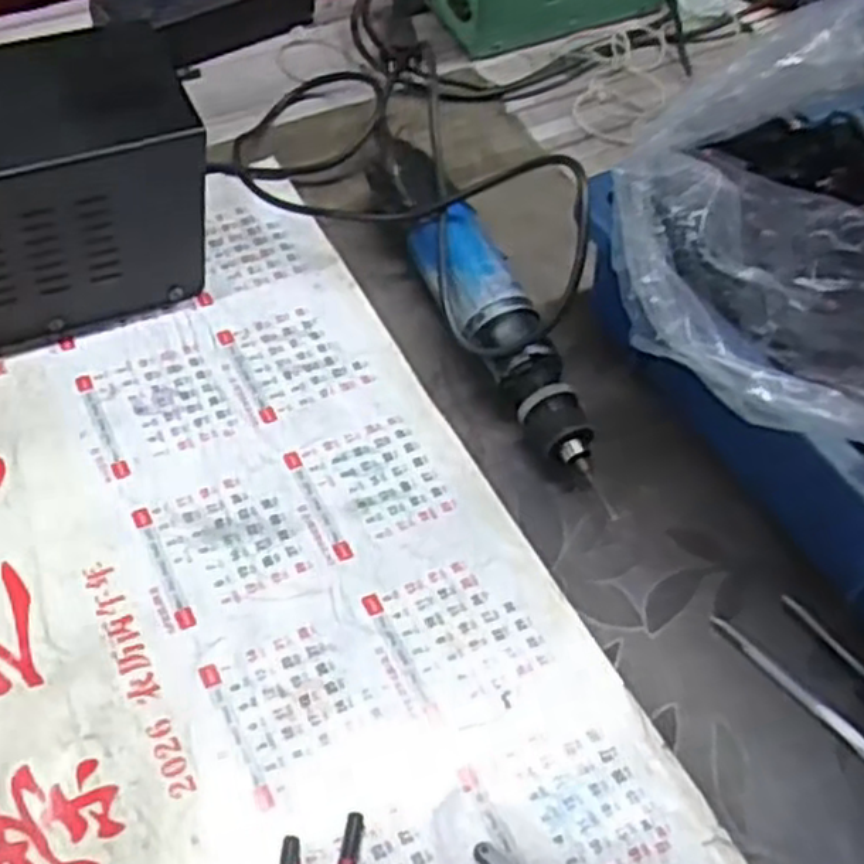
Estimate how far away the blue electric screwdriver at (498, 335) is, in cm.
50.5
